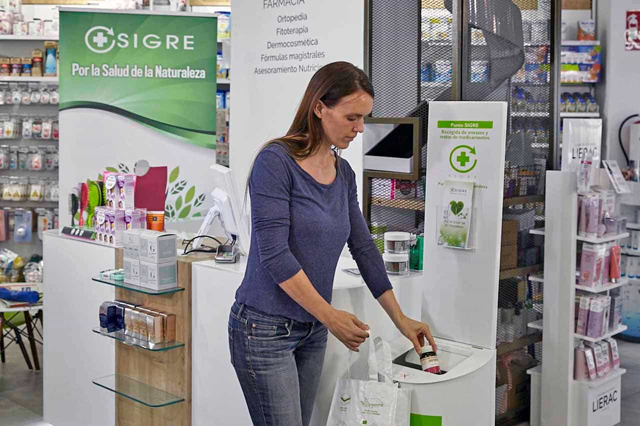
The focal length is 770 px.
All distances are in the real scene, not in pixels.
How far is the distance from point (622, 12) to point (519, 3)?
3205mm

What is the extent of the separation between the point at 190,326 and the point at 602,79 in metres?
4.97

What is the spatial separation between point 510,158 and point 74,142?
264 cm

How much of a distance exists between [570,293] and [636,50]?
343cm

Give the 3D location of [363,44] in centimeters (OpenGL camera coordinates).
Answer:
(22, 84, -384)

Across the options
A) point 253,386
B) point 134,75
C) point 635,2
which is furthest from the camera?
point 635,2

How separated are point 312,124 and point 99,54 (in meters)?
3.08

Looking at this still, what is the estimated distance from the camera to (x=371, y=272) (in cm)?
243

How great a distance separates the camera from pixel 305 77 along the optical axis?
416cm

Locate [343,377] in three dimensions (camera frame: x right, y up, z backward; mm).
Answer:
(82, -568, -2664)

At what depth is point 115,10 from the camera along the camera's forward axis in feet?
15.9

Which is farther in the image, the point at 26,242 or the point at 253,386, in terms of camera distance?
the point at 26,242

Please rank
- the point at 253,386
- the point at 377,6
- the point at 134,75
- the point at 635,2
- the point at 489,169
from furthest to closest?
1. the point at 635,2
2. the point at 134,75
3. the point at 377,6
4. the point at 489,169
5. the point at 253,386

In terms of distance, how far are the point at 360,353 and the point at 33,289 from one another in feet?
10.3

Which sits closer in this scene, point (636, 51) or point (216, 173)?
point (216, 173)

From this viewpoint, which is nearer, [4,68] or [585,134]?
[585,134]

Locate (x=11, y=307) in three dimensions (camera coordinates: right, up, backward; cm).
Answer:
(-196, -60, -490)

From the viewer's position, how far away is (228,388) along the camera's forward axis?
305cm

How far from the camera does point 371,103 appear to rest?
216 cm

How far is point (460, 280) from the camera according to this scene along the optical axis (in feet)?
9.51

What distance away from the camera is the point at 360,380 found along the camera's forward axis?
2555mm

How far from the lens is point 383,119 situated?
3.64 metres

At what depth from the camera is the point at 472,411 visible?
8.47ft
